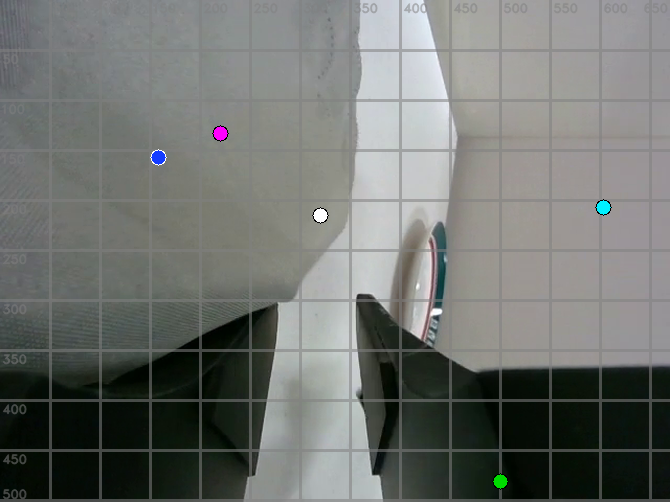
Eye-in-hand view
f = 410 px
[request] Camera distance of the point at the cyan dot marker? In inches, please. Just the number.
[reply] 25.6
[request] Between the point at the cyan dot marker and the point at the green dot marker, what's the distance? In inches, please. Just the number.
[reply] 29.3
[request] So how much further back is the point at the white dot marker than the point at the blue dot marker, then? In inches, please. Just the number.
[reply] 4.6
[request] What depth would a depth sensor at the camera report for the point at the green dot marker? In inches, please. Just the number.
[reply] 1.4
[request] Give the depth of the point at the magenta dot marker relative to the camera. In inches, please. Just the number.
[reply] 5.6
